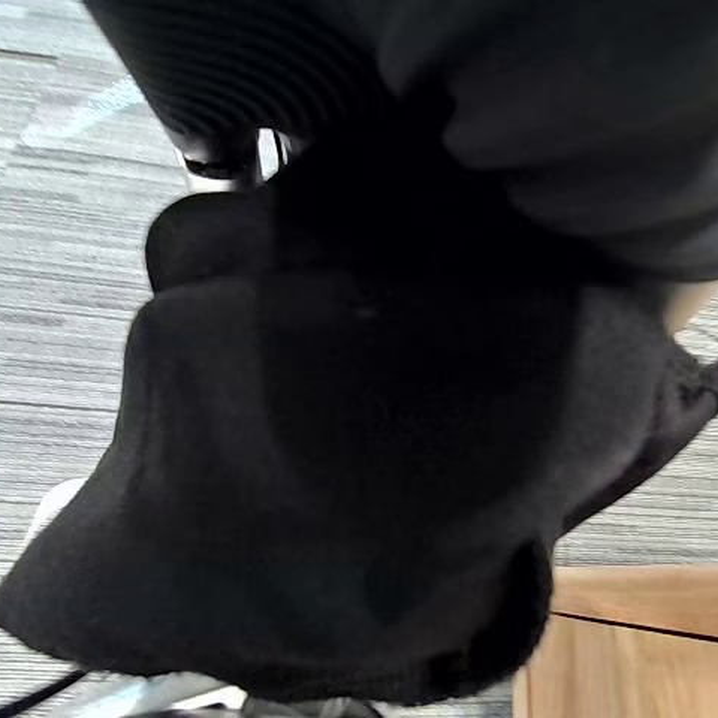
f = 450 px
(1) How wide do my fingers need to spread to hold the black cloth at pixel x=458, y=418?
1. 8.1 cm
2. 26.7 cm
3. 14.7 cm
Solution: 1
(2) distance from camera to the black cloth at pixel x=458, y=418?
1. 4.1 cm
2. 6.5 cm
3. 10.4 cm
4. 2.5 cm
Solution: 2
